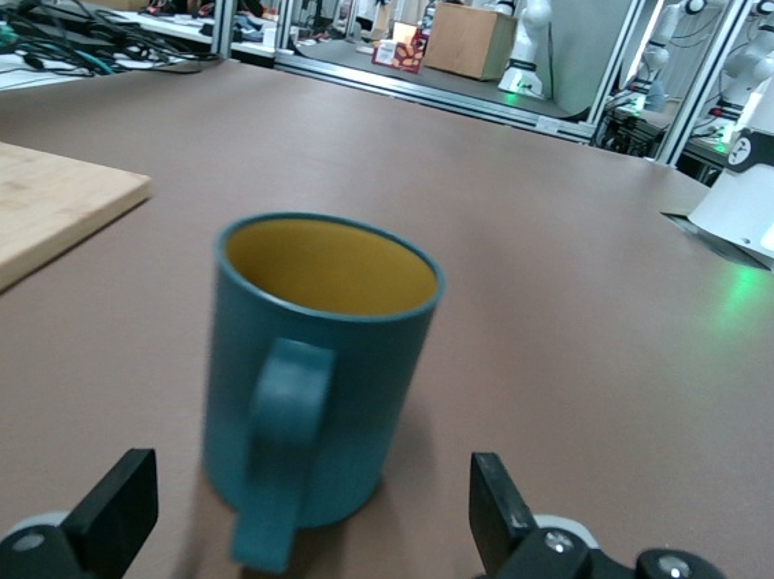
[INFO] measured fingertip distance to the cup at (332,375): 1.3in
